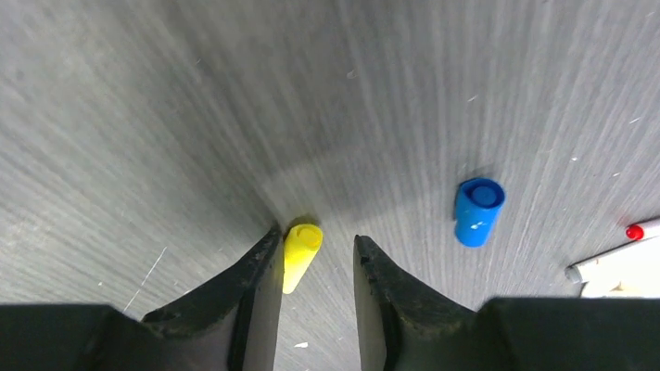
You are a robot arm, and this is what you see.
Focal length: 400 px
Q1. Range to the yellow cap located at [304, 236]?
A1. 14.4cm

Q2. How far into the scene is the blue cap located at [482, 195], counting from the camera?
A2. 15.3cm

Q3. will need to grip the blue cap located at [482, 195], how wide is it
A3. 1.5cm

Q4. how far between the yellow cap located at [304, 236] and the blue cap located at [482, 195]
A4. 7.0cm

